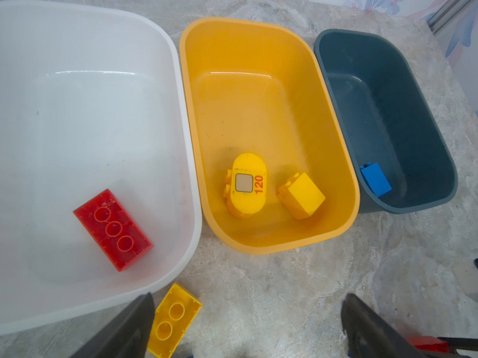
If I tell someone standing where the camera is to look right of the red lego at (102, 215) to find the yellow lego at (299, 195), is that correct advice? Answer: yes
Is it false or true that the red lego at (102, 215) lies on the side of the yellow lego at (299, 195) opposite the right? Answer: true
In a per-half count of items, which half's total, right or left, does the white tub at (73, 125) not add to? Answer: right
